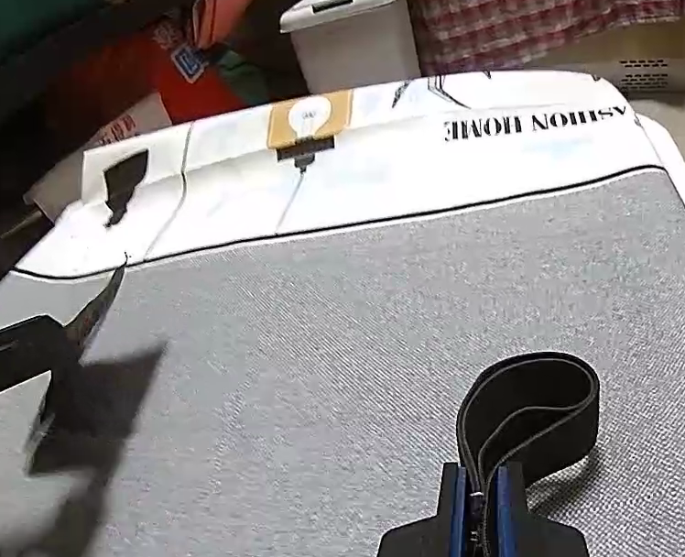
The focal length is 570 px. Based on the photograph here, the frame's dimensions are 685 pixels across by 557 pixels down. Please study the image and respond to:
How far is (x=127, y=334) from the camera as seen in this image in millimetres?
278

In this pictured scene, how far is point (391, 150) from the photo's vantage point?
32.4 centimetres

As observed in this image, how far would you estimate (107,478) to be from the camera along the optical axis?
20.5 centimetres

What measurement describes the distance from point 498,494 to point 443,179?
214mm

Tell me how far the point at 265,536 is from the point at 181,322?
0.132 metres

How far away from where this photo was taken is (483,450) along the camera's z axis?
128 millimetres

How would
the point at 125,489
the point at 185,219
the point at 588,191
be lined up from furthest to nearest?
the point at 185,219
the point at 588,191
the point at 125,489

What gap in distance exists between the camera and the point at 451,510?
0.092m

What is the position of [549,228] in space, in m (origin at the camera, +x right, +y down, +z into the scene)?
(0.088, -0.023, 0.229)

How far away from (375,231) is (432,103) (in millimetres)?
111

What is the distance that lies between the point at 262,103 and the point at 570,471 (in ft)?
3.246

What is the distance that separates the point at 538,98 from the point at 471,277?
6.23 inches

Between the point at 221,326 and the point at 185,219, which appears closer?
the point at 221,326

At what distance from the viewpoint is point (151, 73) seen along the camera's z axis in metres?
0.710

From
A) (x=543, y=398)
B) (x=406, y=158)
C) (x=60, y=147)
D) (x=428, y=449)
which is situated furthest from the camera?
(x=60, y=147)

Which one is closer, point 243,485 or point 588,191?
point 243,485

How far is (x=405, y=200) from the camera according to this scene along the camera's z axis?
11.31 inches

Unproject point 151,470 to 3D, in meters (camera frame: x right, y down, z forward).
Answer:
(-0.077, 0.070, 0.201)

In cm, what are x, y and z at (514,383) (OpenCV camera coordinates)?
(4.3, 2.7, 13.7)

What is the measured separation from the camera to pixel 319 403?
19.9cm

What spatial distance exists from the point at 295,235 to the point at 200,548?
170mm

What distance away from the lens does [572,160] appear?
263 millimetres
